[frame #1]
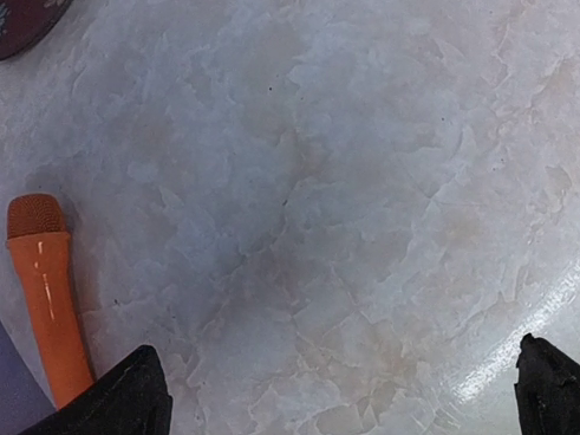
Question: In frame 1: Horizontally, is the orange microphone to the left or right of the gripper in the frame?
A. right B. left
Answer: B

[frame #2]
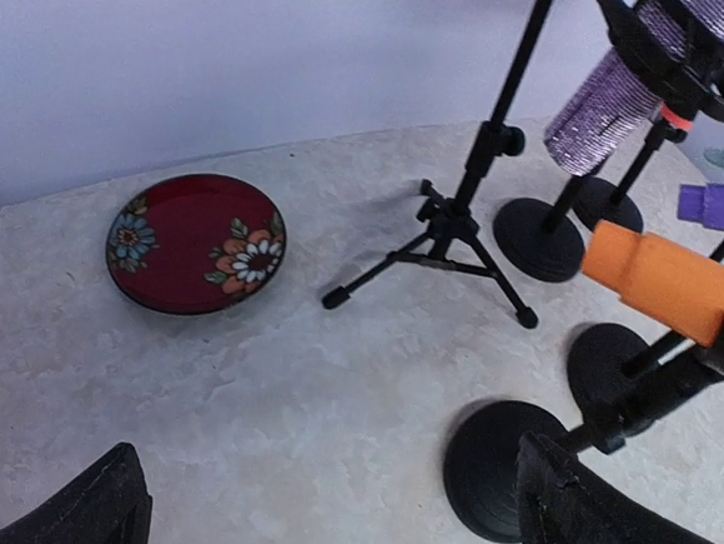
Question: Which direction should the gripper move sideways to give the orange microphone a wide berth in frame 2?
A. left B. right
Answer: A

